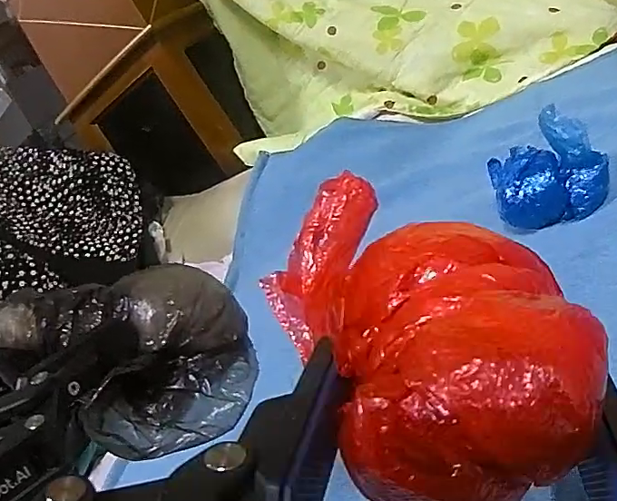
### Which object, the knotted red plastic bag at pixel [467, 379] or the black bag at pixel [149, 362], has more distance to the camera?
The black bag

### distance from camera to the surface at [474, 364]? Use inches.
About 3.1 in

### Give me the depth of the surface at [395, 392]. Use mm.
About 88 mm

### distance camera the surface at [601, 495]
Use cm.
About 7.9 cm

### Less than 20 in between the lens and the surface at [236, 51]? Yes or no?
No

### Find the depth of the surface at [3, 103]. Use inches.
About 164.6 in

